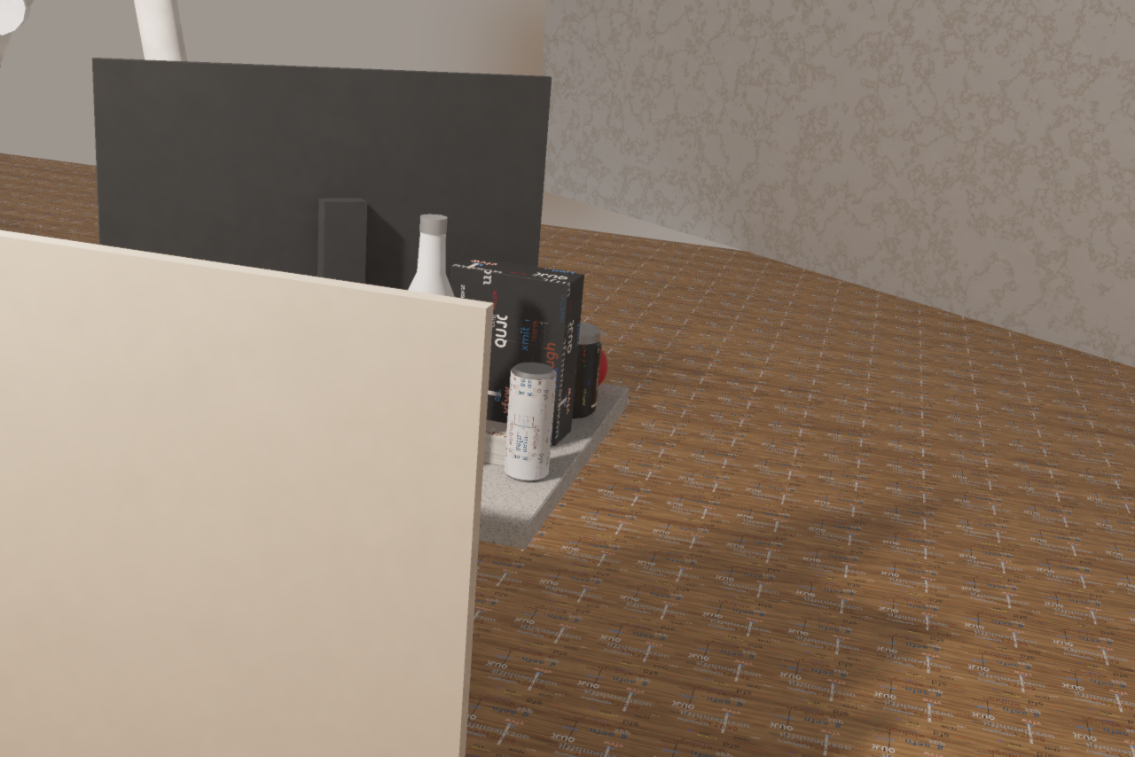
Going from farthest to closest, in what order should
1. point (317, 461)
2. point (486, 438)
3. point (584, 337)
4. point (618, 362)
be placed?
1. point (618, 362)
2. point (584, 337)
3. point (486, 438)
4. point (317, 461)

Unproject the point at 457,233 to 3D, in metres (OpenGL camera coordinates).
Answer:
(-0.148, 0.194, -1.639)

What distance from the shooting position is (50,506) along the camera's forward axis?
121.0 centimetres

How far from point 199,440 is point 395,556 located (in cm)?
21.4

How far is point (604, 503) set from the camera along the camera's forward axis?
2.996 meters

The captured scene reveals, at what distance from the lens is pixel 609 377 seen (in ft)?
12.952

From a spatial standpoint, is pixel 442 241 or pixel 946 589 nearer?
pixel 442 241

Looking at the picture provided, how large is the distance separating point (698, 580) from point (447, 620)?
1584mm

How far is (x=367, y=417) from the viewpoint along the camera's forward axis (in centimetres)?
108.9

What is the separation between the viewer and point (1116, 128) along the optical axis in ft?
14.755

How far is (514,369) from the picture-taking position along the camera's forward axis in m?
1.417

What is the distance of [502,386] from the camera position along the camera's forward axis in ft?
5.124

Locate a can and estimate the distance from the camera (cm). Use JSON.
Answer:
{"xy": [529, 422], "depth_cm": 141.6}

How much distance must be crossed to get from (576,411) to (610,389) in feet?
0.496

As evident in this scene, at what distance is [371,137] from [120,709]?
0.734m

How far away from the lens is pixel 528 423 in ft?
4.646

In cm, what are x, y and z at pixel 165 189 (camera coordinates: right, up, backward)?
(-47.5, 22.3, -144.8)

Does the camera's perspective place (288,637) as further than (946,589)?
No
